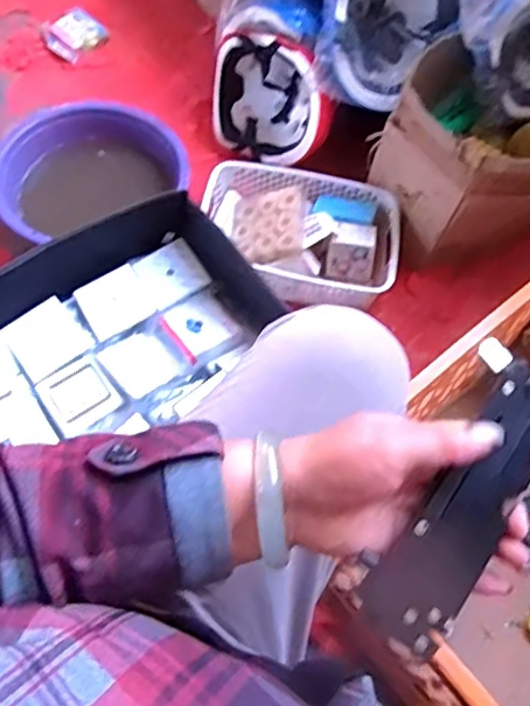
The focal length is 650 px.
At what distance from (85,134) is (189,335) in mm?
424

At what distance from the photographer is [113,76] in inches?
48.26

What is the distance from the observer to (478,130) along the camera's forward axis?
96.5cm

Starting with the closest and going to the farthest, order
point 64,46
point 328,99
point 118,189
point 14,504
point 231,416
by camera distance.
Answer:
point 14,504 → point 231,416 → point 328,99 → point 118,189 → point 64,46

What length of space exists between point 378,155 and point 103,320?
0.491 m

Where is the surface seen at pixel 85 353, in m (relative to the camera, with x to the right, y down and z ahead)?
(-0.242, -0.001, 0.879)

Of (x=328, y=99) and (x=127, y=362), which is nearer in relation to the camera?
(x=127, y=362)

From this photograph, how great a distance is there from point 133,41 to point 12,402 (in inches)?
31.51

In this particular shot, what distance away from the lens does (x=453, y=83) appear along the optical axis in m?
0.993

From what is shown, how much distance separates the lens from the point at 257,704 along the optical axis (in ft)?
1.010

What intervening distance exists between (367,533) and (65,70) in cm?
115.3

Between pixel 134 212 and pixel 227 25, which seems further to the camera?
pixel 227 25

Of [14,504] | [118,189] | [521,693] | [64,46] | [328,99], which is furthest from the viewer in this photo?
[64,46]

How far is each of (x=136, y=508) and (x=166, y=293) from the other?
605mm

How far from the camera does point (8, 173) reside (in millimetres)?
1018

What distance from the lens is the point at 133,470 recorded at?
1.126 ft

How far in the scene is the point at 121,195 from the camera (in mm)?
1130

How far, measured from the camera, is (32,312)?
88.5cm

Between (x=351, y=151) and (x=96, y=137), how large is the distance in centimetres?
50.2

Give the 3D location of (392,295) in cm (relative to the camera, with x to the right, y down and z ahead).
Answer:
(20.0, -9.1, 102.2)

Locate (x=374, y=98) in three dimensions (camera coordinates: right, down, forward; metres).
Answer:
(0.170, -0.399, 1.005)

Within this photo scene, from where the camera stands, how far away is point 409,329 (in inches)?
41.79

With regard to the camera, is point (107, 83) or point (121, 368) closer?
point (121, 368)
